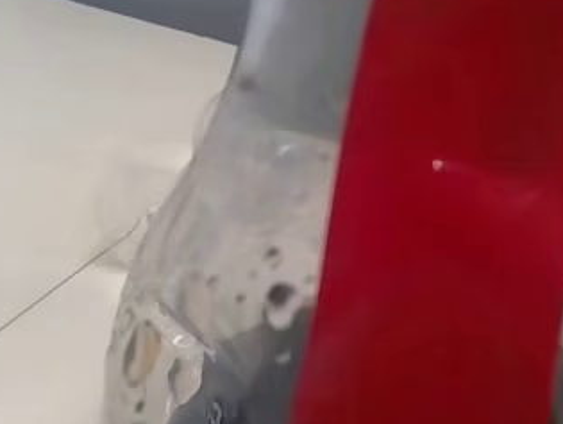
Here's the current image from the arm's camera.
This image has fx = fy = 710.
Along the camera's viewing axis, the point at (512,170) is 85mm out.
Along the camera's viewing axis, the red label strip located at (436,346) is 75mm out.
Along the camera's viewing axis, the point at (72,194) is 441mm out.
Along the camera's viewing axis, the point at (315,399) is 79mm out.
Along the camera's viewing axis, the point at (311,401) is 79mm out.
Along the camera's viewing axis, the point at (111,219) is 420mm out.
